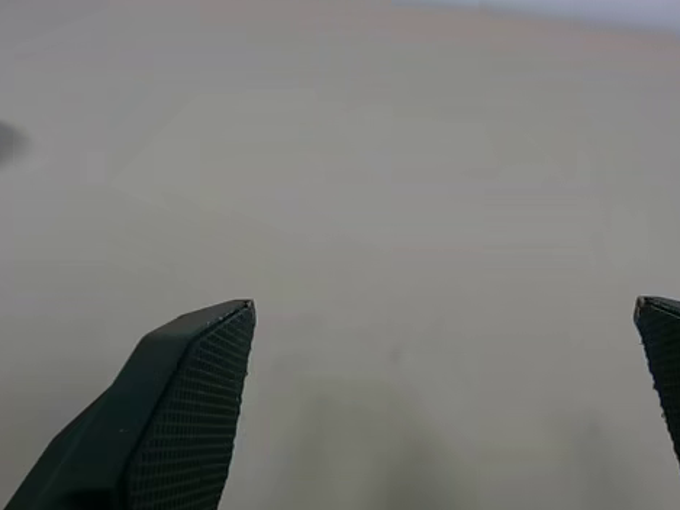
Of the pair the spot at pixel <209, 420> and the spot at pixel <335, 422>, the one farther out is the spot at pixel <335, 422>.
From the viewpoint of this photo, the spot at pixel <141, 400> is 6.8 cm away.
Along the camera's viewing axis, the spot at pixel <131, 416> is 6.5 cm out.
